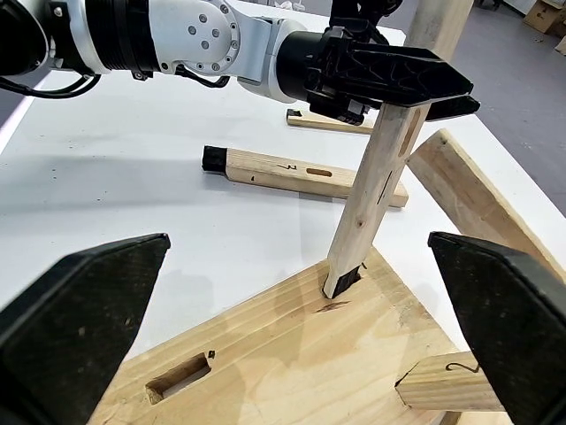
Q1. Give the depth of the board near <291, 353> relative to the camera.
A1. 20.5 centimeters

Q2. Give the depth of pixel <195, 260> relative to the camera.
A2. 25.0 centimeters

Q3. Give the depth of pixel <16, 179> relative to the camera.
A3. 26.6 centimeters

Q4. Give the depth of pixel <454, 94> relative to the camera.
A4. 14.1 centimeters

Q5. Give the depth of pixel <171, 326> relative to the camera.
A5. 21.3 centimeters

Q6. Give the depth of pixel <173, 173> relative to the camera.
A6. 30.5 centimeters

